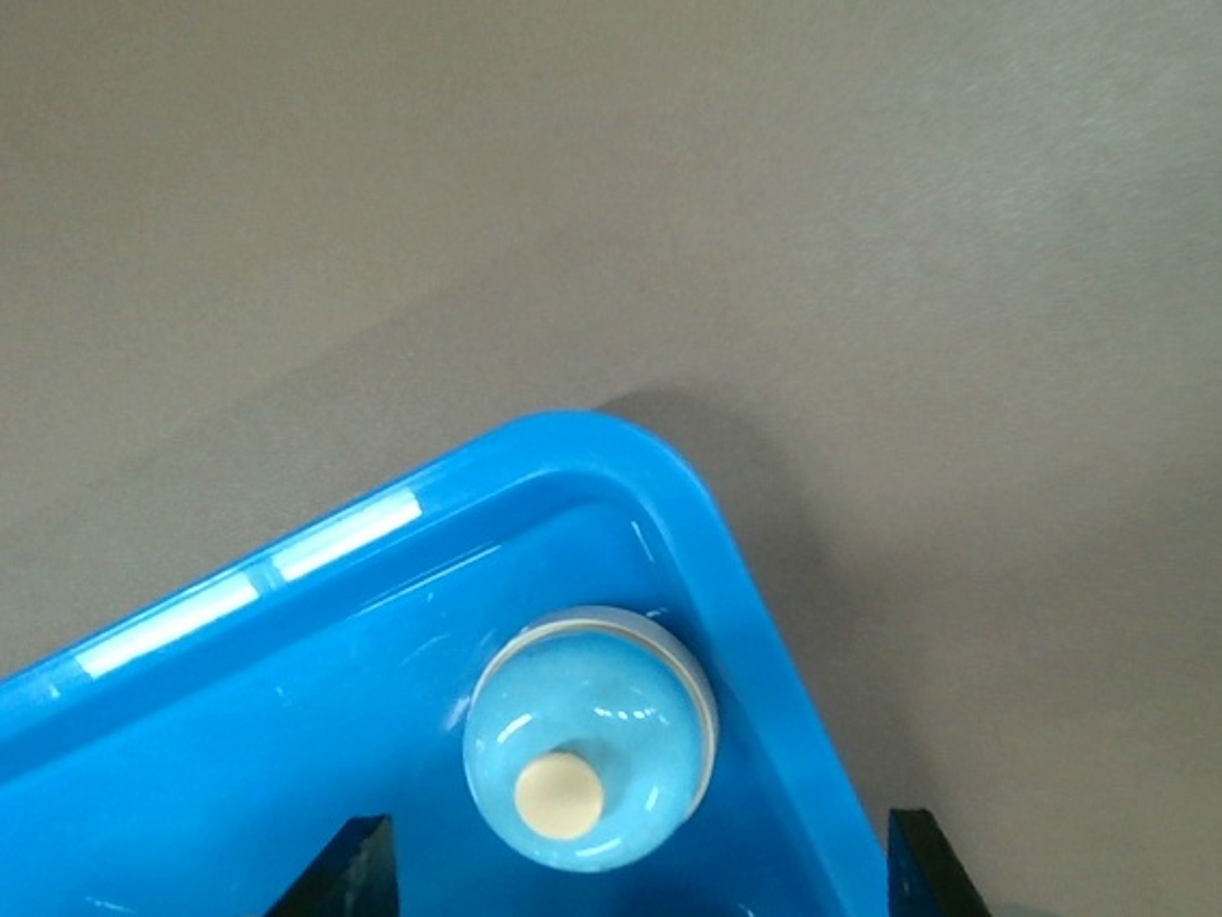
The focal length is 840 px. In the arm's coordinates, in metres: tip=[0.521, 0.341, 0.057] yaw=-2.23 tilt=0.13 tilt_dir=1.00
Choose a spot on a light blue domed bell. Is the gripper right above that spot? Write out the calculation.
Light blue domed bell: at (589, 738)
Where the gripper would land: (665, 767)
Offset right in the picture ≈ -0.017 m
Offset up in the picture ≈ 0.009 m
Picture right, in the arm's axes = (cos(yaw), sin(yaw)) = (cos(-2.23), sin(-2.23)) = (-0.612, -0.790)
Picture up, in the arm's axes = (-sin(yaw), cos(yaw)) = (0.790, -0.612)
Move = offset right × picture right + offset up × picture up = -0.017 × (-0.612, -0.790) + 0.009 × (0.790, -0.612) = (0.018, 0.008) m
Target = tip + move = (0.521, 0.341) + (0.018, 0.008) = (0.539, 0.349) m
Length of the move = √(0.018² + 0.008²) = 0.01970 m
Lined up (within 0.02 m)? 0.01970 < 0.02, so yes
